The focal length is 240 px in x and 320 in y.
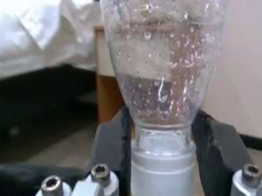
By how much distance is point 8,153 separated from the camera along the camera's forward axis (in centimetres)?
117.7

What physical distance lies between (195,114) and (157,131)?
0.021m

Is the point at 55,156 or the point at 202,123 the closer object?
the point at 202,123

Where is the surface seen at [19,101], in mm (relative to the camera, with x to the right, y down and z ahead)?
(-417, 12, 925)

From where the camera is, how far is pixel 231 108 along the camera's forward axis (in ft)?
3.704

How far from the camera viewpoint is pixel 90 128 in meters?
1.399

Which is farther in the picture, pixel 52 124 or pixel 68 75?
pixel 52 124

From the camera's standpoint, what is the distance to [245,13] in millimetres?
1026

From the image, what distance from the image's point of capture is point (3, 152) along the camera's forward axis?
118.0 centimetres

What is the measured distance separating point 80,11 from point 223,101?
0.742 meters

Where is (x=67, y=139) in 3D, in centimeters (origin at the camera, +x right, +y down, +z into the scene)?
(-33.7, 16.7, 128.4)

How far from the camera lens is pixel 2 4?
80.9cm

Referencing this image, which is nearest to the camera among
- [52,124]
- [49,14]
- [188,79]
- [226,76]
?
[188,79]

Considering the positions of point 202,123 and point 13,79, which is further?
point 13,79

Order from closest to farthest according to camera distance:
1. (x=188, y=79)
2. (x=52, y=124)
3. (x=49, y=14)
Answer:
(x=188, y=79) < (x=49, y=14) < (x=52, y=124)

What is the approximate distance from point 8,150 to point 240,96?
113.6 cm

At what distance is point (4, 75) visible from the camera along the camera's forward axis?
85.5cm

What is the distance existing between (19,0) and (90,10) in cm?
41.2

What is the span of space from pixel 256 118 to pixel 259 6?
0.364 meters

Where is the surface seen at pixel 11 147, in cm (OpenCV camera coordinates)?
(-60.2, 19.1, 122.8)

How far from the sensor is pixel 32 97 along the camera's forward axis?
97.0 cm

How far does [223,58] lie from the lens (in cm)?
111.4

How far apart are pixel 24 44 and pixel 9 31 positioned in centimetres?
5.7
